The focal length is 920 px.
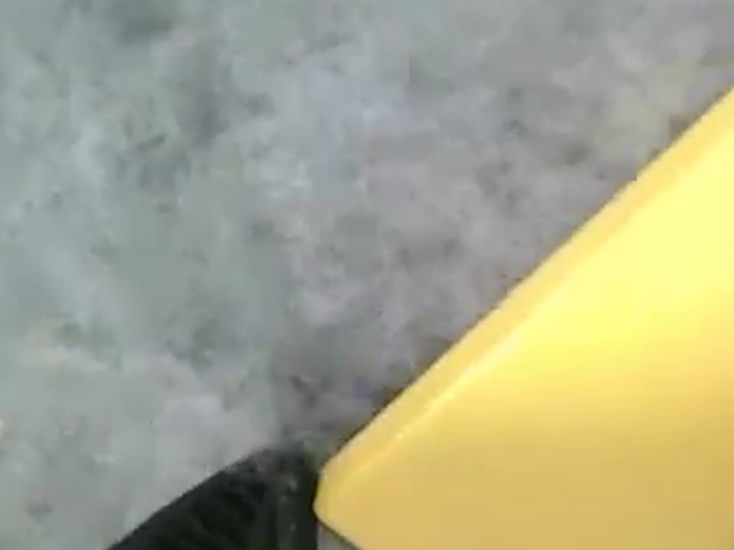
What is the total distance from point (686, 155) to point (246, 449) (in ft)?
0.213

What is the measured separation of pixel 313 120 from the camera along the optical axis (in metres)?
0.098

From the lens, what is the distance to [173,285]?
110 millimetres

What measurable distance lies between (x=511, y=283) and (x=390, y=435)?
0.083ft

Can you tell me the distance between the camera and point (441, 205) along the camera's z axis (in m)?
0.101

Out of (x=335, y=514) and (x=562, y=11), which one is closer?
(x=562, y=11)

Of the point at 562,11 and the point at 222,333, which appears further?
the point at 222,333

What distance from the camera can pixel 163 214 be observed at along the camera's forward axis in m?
0.106

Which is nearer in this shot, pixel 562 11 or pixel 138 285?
pixel 562 11

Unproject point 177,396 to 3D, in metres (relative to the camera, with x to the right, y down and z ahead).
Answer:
(-0.024, 0.016, 0.118)

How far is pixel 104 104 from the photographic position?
100 mm

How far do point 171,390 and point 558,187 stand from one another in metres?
0.055

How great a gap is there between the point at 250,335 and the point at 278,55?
0.035m

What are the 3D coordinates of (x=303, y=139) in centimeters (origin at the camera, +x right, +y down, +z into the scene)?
(-0.7, -1.5, 9.9)

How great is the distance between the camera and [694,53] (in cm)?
9.0

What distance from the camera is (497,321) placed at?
0.106 metres

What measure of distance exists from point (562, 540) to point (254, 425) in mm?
41

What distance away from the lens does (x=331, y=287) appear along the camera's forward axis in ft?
0.352

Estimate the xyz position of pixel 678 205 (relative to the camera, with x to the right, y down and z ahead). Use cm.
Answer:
(3.2, -0.7, 9.5)

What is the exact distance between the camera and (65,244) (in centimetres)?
10.9
